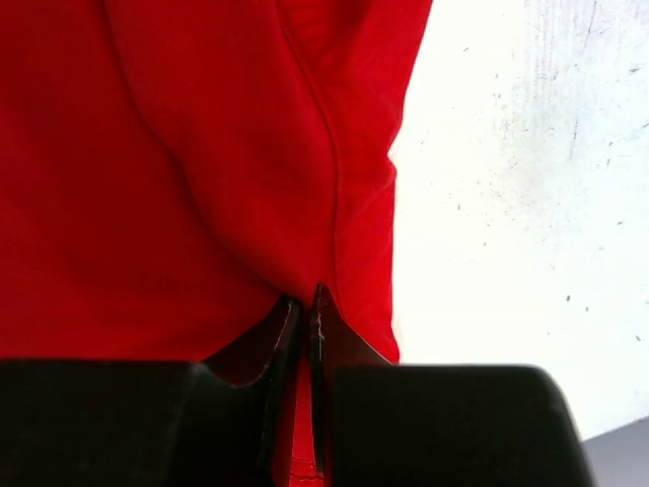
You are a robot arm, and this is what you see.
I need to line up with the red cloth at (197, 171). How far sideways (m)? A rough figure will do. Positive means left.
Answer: 0.04
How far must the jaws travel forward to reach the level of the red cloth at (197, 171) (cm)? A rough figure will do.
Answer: 2
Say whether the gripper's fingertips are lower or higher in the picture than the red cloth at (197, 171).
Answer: lower
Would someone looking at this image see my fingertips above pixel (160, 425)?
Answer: yes
